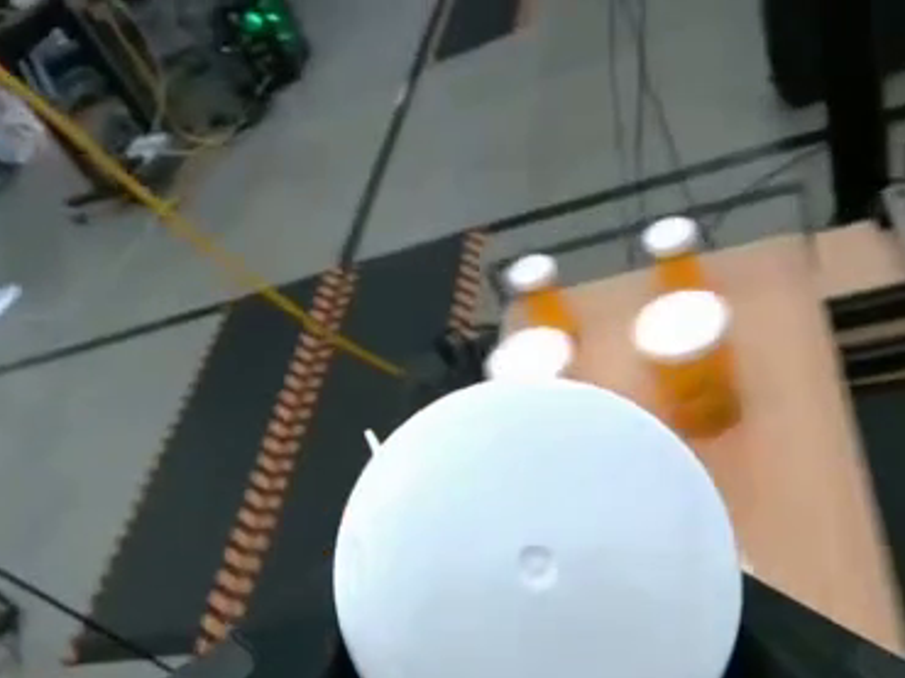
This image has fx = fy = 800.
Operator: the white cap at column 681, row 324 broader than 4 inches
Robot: no
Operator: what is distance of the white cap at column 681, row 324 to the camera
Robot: 38.5 centimeters
